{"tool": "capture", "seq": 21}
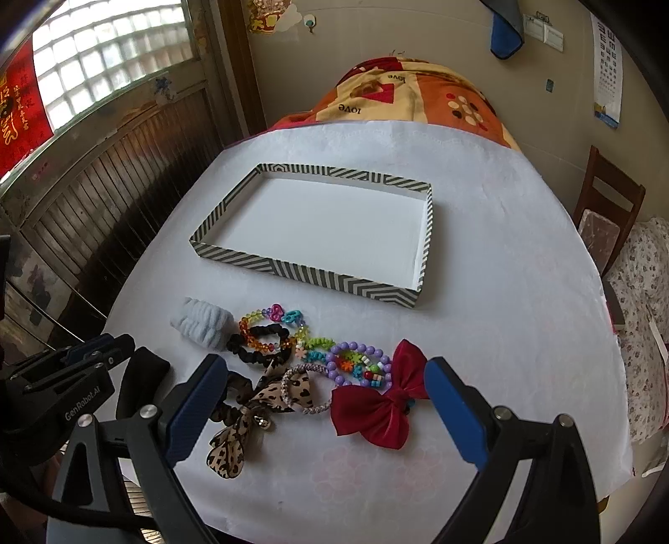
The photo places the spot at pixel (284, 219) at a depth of 398 mm.
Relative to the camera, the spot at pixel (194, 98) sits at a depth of 506 mm.
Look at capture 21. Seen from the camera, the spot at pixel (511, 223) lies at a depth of 361 mm.
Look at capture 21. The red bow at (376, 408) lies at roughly 212 mm from the camera.
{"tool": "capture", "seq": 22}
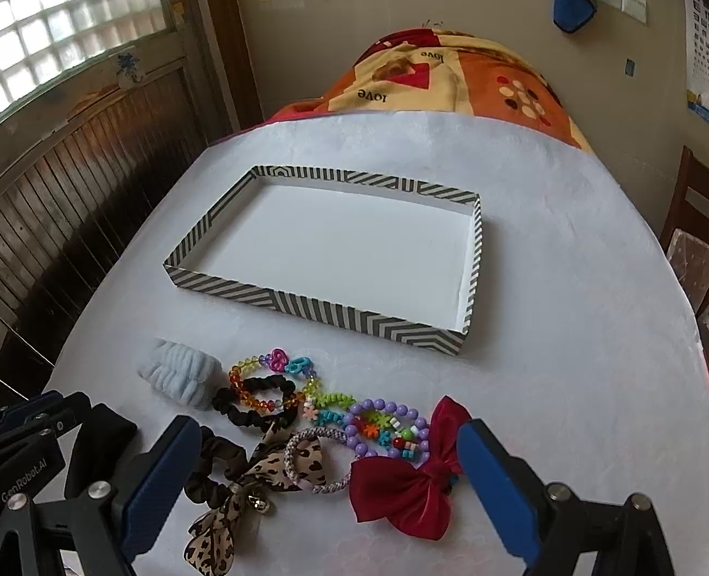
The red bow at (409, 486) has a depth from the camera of 198 mm.
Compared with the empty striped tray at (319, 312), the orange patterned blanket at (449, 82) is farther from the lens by 248 mm.
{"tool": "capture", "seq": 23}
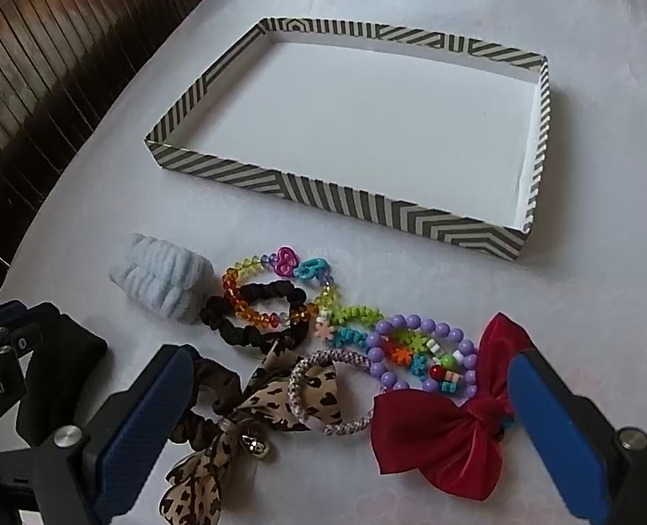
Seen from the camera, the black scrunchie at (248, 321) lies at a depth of 269 mm.
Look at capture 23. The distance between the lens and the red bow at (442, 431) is 201 mm.
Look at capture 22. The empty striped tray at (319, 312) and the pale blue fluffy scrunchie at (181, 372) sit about 133 mm from each other.
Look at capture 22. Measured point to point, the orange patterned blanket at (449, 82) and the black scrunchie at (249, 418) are 655 mm apart.
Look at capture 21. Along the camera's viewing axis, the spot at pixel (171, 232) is 417 mm out.
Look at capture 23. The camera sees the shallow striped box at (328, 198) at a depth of 286 mm.
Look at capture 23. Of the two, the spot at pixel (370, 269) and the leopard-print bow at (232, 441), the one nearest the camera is the leopard-print bow at (232, 441).
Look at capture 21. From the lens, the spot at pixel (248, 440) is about 218 mm away.
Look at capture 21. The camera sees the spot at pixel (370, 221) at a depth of 379 mm.
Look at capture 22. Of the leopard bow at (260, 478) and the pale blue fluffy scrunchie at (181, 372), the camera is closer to the leopard bow.
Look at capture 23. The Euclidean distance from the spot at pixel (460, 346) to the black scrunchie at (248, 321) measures 136 mm.
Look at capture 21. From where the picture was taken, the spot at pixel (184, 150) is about 554 mm away.
